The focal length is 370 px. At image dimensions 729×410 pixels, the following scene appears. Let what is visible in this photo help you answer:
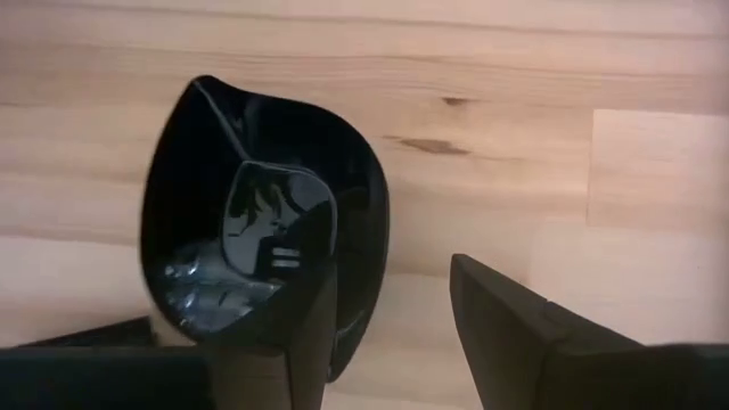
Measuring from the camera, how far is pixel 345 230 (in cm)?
12.6

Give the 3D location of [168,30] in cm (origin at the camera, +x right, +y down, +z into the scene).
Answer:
(-7.9, -7.2, 14.8)

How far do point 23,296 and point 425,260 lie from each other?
0.163 m

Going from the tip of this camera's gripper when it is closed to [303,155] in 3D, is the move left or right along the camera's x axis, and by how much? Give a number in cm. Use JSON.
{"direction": "left", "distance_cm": 3.1}

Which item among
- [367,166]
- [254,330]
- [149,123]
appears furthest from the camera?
[149,123]

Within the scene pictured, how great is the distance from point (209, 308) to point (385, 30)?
0.122m

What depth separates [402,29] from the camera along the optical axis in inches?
5.61

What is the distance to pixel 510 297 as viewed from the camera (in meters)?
0.077

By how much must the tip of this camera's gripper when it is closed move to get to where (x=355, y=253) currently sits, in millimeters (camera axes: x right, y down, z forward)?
(-13, -3, 13)

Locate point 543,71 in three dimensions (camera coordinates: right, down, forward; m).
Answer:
(0.070, -0.052, 0.140)

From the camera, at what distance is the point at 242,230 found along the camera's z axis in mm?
133

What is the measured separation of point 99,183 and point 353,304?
11.3cm

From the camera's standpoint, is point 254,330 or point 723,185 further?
point 723,185

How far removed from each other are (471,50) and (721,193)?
0.356 ft

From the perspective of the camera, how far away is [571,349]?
58 millimetres

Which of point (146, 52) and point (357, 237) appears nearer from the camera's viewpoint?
point (357, 237)

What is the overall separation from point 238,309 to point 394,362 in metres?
0.062

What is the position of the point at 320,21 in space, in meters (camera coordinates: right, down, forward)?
(-0.016, -0.074, 0.145)

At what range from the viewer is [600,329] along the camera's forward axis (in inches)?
2.55

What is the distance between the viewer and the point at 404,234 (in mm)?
141

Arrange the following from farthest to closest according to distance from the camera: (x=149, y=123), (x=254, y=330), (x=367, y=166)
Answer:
(x=149, y=123) > (x=367, y=166) > (x=254, y=330)

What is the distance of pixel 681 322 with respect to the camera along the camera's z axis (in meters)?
0.137

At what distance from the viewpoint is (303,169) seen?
0.131 meters

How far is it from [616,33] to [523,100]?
0.145ft

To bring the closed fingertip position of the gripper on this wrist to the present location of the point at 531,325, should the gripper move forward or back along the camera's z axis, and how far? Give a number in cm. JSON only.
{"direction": "back", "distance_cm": 4.3}

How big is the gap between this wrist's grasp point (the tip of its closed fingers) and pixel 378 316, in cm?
4.2

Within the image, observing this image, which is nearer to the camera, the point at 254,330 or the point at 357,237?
the point at 254,330
